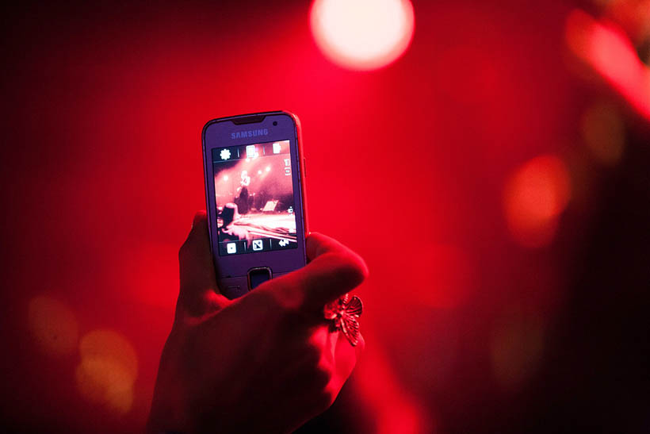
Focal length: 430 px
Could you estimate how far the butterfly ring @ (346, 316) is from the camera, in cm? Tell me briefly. The camera is 20.9 cm from the butterfly ring @ (346, 316).
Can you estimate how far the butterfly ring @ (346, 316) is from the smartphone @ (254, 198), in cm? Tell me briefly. Around 7.7 cm.
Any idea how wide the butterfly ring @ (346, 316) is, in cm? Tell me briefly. 2.5 cm, roughly.
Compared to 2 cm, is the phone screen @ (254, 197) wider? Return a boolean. True
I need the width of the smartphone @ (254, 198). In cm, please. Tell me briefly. It measures about 5.2 cm.
